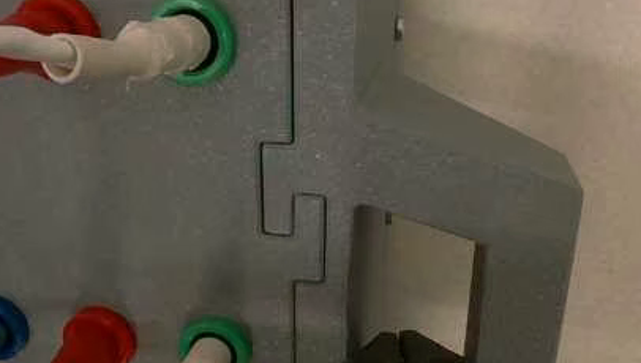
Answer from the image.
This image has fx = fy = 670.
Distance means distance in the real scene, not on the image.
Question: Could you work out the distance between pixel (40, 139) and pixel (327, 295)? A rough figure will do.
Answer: 2 in

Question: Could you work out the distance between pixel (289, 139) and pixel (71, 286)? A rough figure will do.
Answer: 2 in

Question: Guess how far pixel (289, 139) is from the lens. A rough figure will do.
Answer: 4 in

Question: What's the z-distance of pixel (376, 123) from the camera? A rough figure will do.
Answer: 4 in

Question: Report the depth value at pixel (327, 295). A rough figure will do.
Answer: 5 in

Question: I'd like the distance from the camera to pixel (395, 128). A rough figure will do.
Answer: 4 in

